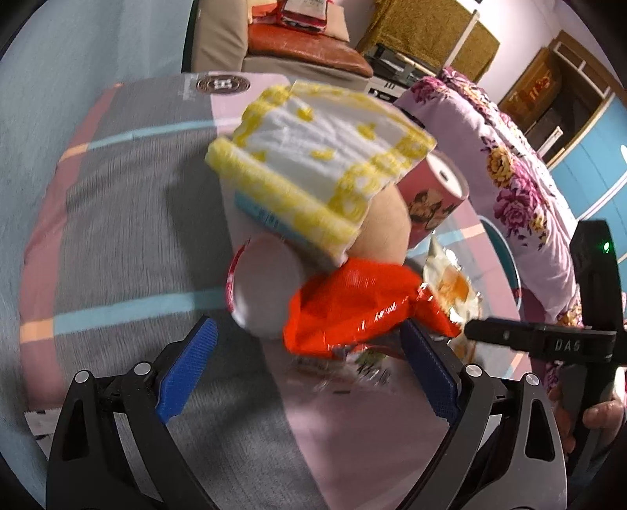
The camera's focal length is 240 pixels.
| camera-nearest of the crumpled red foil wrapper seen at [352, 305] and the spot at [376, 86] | the crumpled red foil wrapper seen at [352, 305] |
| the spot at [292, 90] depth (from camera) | 16.3 centimeters |
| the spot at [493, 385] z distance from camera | 5.5 centimeters |
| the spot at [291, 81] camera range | 33.3 centimeters |
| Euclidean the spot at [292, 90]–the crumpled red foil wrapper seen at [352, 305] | 16.9 centimeters |
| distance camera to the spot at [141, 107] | 21.4 centimeters |
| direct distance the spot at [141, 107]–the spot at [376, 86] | 151.0 centimeters |
